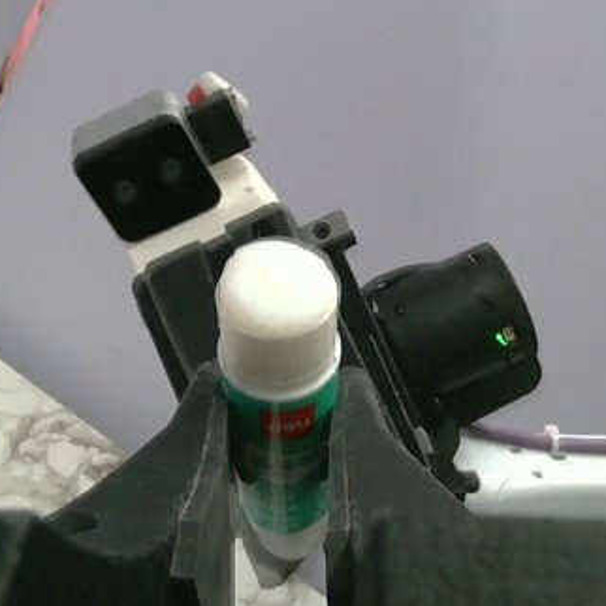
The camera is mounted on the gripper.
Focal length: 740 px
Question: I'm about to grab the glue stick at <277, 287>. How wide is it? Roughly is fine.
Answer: 0.02m

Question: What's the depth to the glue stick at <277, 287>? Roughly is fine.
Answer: 0.11m

